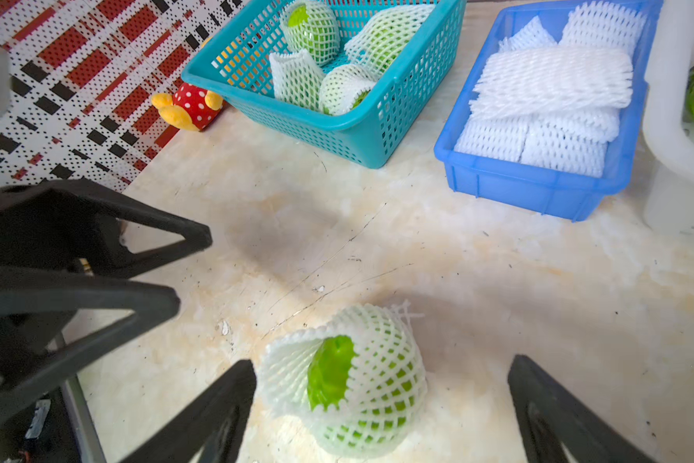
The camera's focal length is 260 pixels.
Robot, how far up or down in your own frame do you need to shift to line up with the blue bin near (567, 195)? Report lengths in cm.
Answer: up by 2.0 cm
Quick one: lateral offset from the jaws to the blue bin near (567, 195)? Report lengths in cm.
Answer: right by 14.2 cm
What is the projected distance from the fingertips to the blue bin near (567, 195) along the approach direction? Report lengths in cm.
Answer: around 12.5 cm
